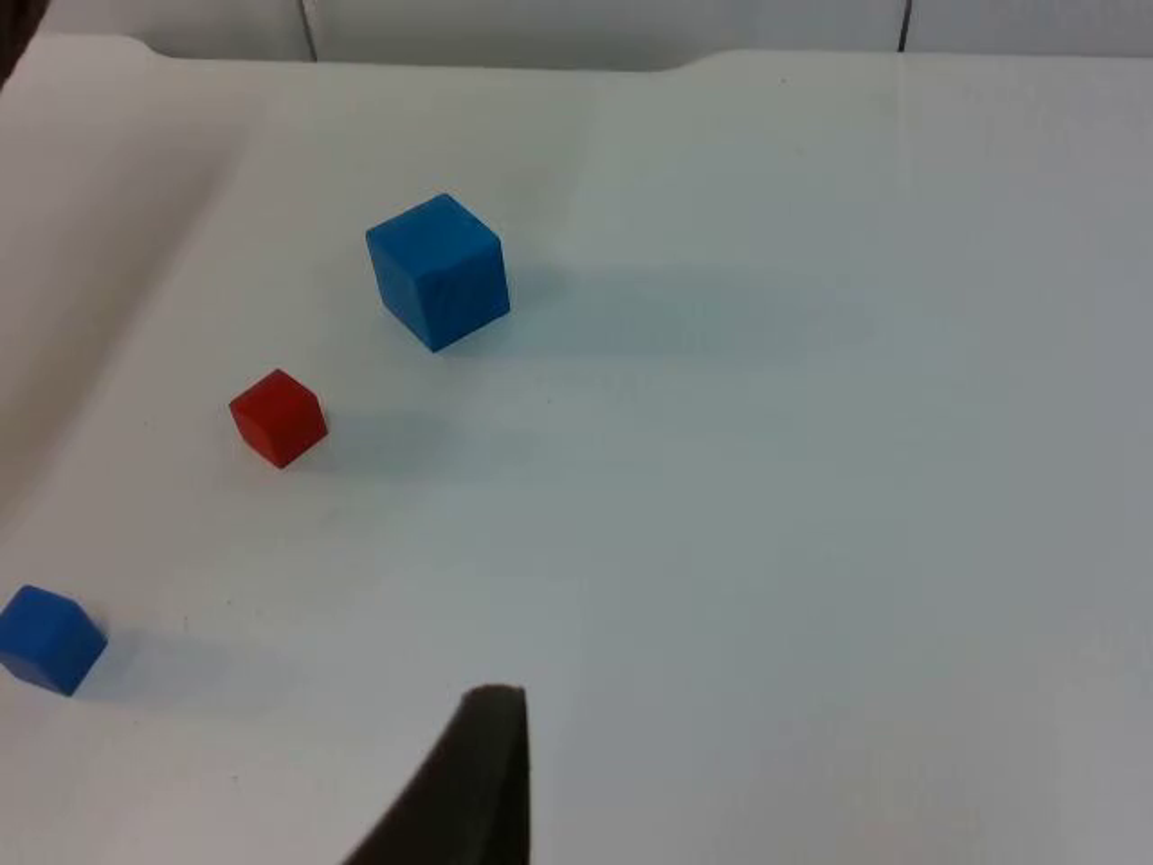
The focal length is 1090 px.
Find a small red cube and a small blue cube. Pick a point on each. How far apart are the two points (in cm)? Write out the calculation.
Small red cube: pixel (280, 415), depth ≈ 49.7 cm
Small blue cube: pixel (49, 638), depth ≈ 42.8 cm
Gap in the image plane ≈ 11.3 cm
Depth gap = 49.7 − 42.8 = 6.9 cm
Total distance = √(gap in the image plane² + depth gap²) = √(11.3² + 6.9²) = 13.2 cm
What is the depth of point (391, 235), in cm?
54.1
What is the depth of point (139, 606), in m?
0.468
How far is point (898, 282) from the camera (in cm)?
57.1
